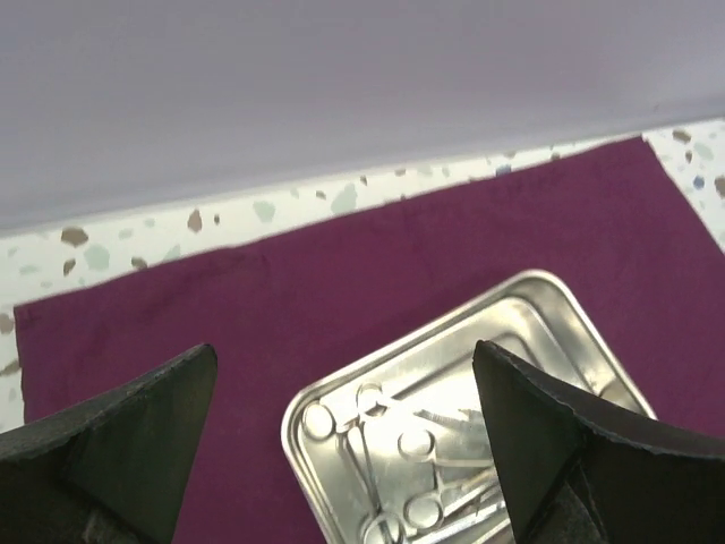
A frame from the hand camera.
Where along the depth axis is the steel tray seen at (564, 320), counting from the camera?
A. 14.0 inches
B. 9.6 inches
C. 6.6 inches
A.
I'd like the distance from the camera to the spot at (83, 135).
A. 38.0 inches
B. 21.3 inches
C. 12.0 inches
C.
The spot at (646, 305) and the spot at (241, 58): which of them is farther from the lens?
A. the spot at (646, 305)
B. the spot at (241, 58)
A.
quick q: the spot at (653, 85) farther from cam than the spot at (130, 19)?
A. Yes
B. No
A.
